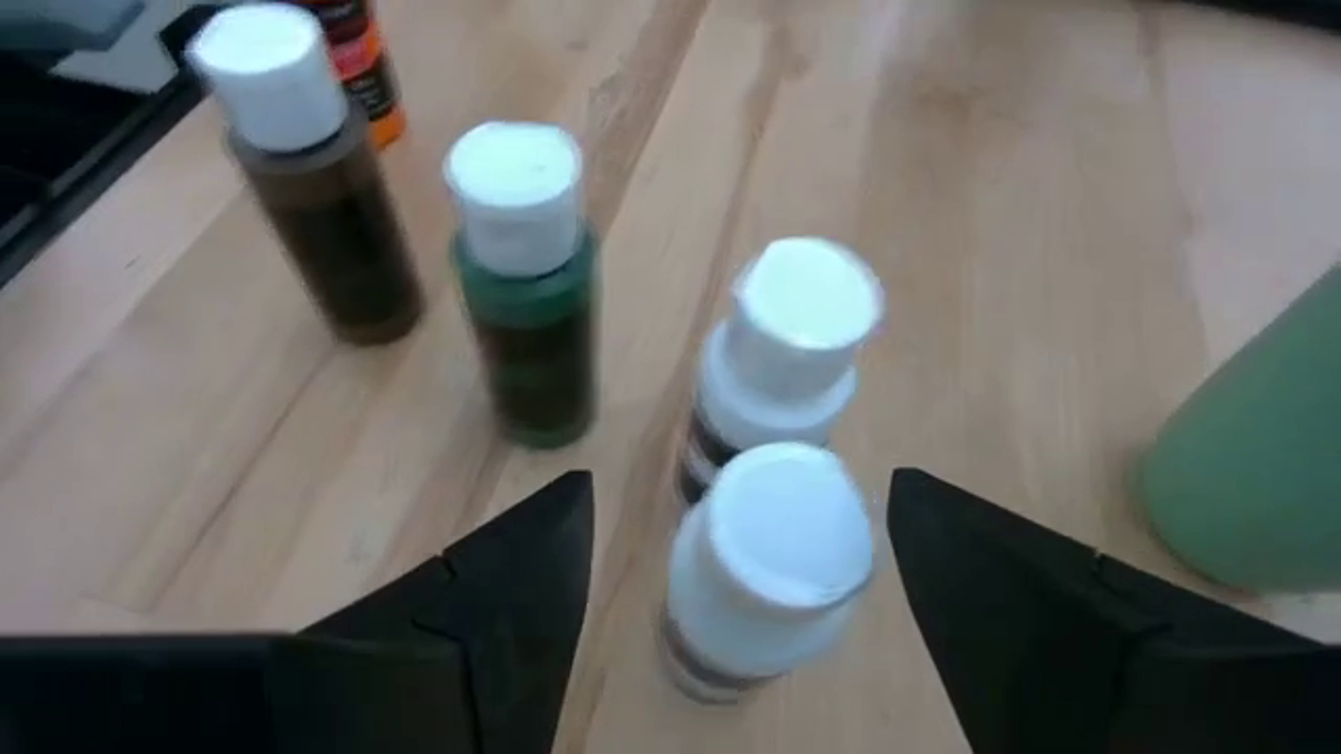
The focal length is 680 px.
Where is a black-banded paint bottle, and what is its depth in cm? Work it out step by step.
Position in the image: (776, 388)
Edges: (703, 353), (850, 403)
Size in the image = √((850 - 703)² + (403 - 353)²) = 155 px
Physical size ≈ 3.2 cm
Distance = focal length × physical size / size in the image = 680 × 3.2 / 155 = 14.0 cm
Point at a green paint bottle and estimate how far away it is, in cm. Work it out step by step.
Position in the image: (524, 241)
Edges: (462, 289), (596, 278)
Size in the image = √((596 - 462)² + (289 - 278)²) = 134 px
Physical size ≈ 3.0 cm
Distance = focal length × physical size / size in the image = 680 × 3.0 / 134 = 15.2 cm
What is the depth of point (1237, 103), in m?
0.330
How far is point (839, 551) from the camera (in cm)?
9.9
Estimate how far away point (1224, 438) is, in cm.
18.3
